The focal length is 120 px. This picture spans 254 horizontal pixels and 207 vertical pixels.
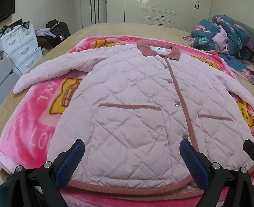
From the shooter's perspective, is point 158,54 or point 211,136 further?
point 158,54

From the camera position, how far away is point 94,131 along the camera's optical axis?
0.726 ft

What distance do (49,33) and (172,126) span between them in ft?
6.356

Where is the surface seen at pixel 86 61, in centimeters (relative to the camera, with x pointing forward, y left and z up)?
(40.0, 15.2, 15.7)

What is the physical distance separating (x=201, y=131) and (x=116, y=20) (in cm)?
274.2

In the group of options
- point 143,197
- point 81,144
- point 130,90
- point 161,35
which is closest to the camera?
point 81,144

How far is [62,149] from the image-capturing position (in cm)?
18.1

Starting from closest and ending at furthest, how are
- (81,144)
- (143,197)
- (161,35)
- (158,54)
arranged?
(81,144) → (143,197) → (158,54) → (161,35)

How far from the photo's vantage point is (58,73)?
376 mm

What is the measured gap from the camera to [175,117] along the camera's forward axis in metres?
0.254

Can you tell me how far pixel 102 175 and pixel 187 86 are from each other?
0.357 metres

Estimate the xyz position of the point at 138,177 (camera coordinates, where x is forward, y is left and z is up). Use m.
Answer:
(0.166, -0.019, -0.122)

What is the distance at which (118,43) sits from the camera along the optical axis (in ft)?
2.107

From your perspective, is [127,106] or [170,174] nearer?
[170,174]

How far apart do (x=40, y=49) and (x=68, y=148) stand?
1.661 meters

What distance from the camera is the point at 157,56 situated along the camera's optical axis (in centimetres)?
49.2

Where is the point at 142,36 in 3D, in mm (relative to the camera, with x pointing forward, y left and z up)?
(879, -131, 575)

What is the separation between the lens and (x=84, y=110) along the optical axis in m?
0.260

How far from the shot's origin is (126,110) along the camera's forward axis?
260 millimetres

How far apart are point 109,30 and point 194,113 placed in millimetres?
1145

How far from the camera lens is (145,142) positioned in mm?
205

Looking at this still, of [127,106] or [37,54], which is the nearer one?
[127,106]

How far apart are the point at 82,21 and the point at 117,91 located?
3468 mm
